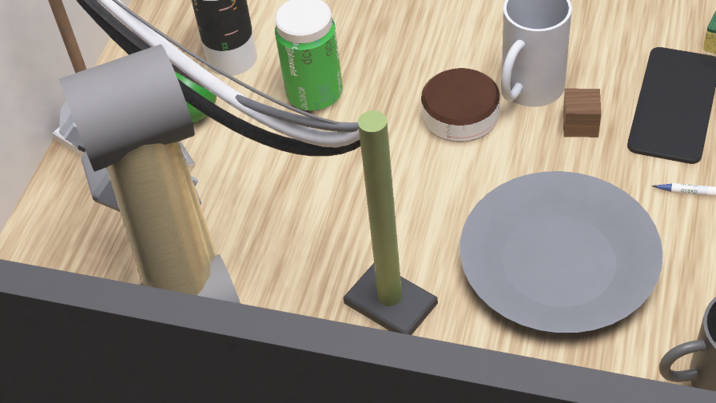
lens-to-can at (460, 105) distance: 1.2 m
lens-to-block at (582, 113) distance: 1.2 m
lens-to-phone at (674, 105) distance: 1.3 m
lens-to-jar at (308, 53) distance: 1.2 m
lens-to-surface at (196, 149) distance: 1.3 m
